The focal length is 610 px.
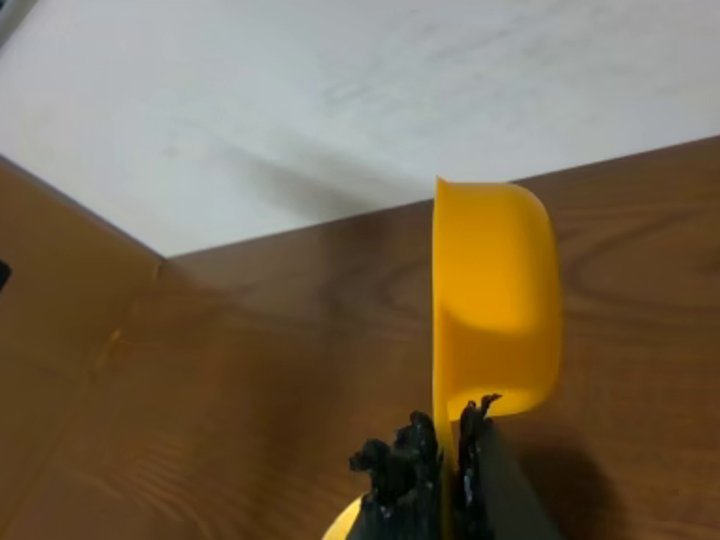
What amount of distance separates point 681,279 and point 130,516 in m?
0.601

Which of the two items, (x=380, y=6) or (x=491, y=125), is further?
(x=491, y=125)

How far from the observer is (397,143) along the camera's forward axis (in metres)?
0.549

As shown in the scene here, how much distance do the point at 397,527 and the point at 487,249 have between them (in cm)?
5.0

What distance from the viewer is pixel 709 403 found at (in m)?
0.310

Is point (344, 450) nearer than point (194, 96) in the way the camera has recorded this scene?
Yes

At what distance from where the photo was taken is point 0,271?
1.418ft

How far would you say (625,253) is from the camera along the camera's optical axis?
1.318 ft

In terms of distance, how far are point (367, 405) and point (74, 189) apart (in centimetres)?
65.0

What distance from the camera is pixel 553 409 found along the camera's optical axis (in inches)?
14.89

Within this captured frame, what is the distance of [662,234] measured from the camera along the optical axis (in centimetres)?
38.9

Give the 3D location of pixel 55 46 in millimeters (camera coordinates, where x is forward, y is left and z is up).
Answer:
(638, 300, 223)

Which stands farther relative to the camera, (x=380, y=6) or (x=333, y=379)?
(x=333, y=379)

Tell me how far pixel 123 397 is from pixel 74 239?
0.274m

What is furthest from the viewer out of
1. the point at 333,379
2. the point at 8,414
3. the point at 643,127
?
the point at 8,414

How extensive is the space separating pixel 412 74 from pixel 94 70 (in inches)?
14.22

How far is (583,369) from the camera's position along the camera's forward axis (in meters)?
0.377

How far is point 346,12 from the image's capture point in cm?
44.1

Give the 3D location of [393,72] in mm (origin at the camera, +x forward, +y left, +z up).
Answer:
(473, -28, 154)

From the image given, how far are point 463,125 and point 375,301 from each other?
0.611ft

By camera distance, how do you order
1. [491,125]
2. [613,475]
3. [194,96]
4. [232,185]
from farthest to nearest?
1. [232,185]
2. [194,96]
3. [491,125]
4. [613,475]

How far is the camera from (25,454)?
922 millimetres

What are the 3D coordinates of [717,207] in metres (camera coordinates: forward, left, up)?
(0.369, -0.232, 0.040)
